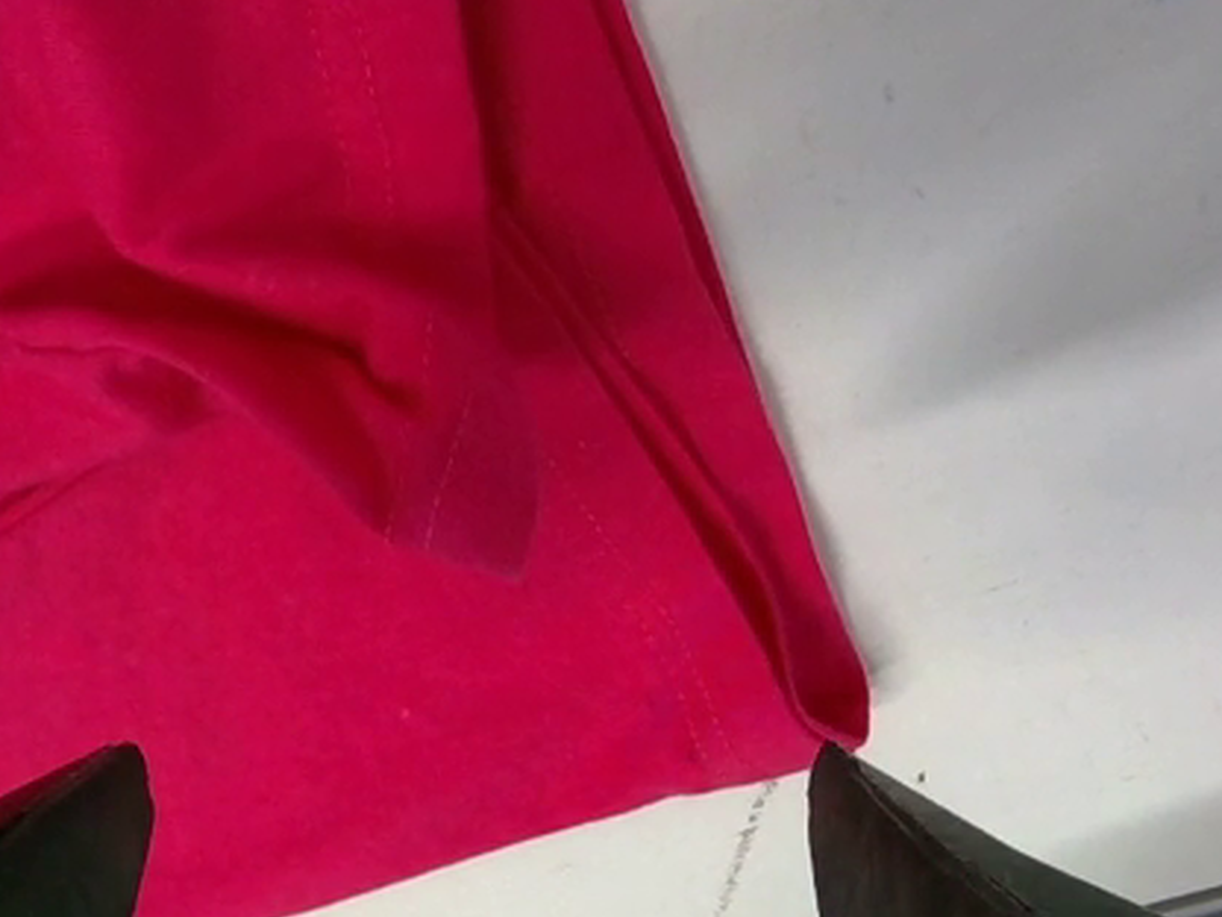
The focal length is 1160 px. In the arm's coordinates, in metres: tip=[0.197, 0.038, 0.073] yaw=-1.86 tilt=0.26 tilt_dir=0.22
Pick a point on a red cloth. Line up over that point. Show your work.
Red cloth: pixel (192, 348)
Spot straight below the gripper: (525, 561)
Gap right in the image ≈ -0.050 m
Gap up in the image ≈ 0.034 m
Image right, in the arm's axes = (cos(yaw), sin(yaw)) = (cos(-1.86), sin(-1.86)) = (-0.285, -0.958)
Image up, in the arm's axes = (-sin(yaw), cos(yaw)) = (0.958, -0.285)
Move = gap right × image right + gap up × image up = -0.050 × (-0.285, -0.958) + 0.034 × (0.958, -0.285) = (0.047, 0.038) m
Target = tip + move = (0.197, 0.038) + (0.047, 0.038) = (0.244, 0.076) m
Length of the move = √(0.047² + 0.038²) = 0.060 m
Lined up to begin with (within 0.02 m)? 0.060 ≥ 0.02, so no
